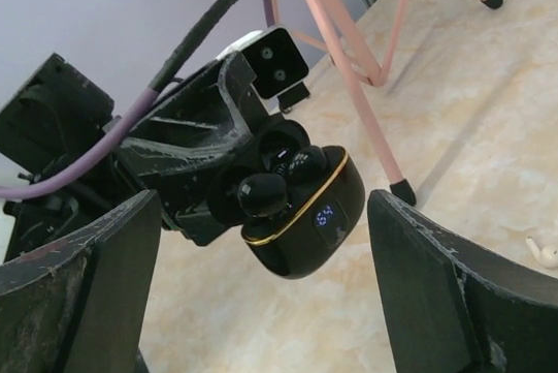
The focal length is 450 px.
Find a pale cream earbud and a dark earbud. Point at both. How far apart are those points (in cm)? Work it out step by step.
Pale cream earbud: pixel (551, 256), depth ≈ 30.5 cm
Dark earbud: pixel (262, 191), depth ≈ 15.6 cm
Gap in the image plane ≈ 20.4 cm
Depth gap = 30.5 - 15.6 = 14.9 cm
Straight-line distance = sqrt(gap in the image plane^2 + depth gap^2) = sqrt(20.4^2 + 14.9^2) = 25.3 cm
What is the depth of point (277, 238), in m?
0.156
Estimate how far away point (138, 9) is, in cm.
66.6
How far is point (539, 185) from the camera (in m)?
0.360
